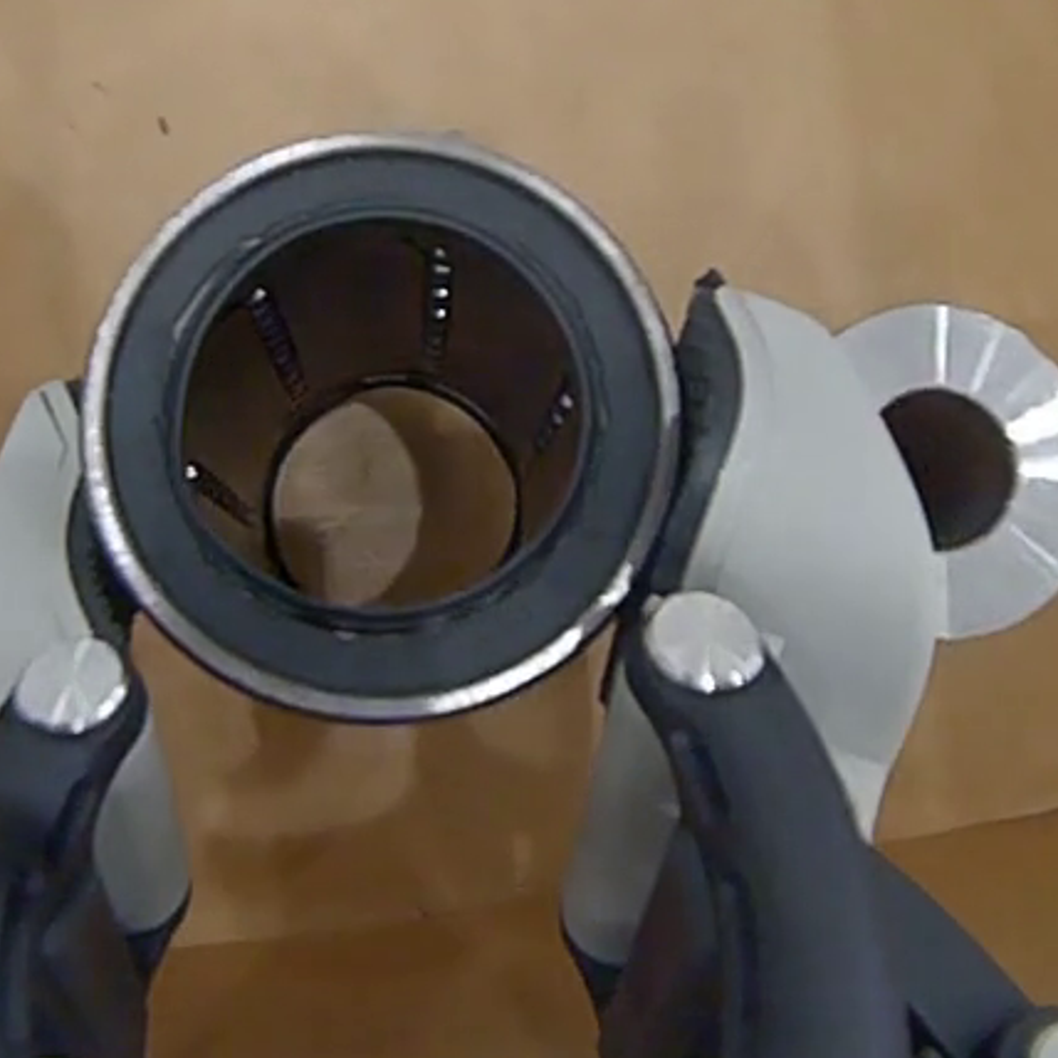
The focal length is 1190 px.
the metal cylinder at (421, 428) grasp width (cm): 5
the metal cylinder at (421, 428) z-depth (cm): 18
